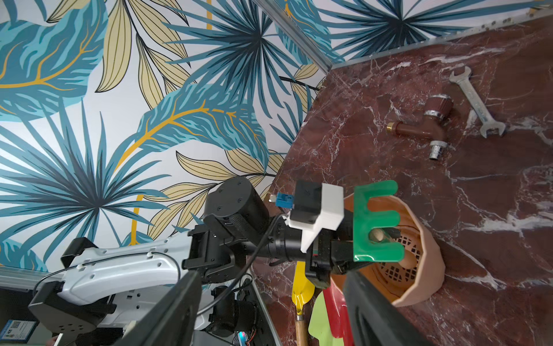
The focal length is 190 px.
**Question:** Which vertical edge of the picture, right or left, is nearest to the brown tap fitting?
**Answer:** Right.

**Question:** Which side of the image centre is crowded by the brown tap fitting, right or left?
**Answer:** Right.

